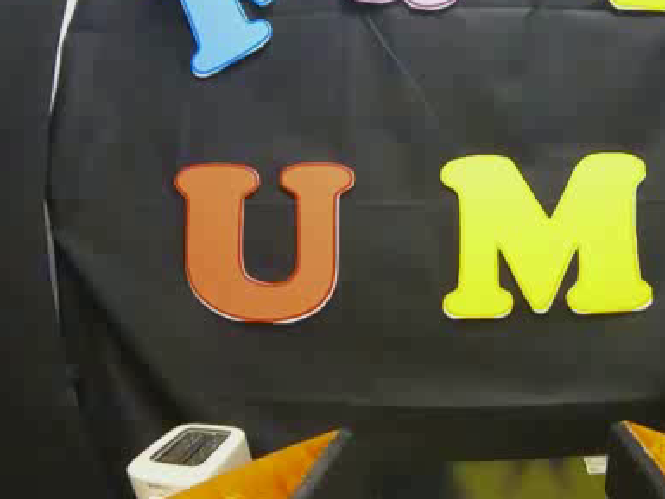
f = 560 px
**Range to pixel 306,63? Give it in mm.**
around 906mm

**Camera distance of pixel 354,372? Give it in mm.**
around 863mm

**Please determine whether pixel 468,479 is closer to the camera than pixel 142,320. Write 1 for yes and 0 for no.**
1

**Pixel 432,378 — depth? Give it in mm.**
around 831mm

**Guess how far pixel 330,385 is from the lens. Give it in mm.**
around 871mm

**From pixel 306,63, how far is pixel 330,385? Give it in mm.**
around 611mm

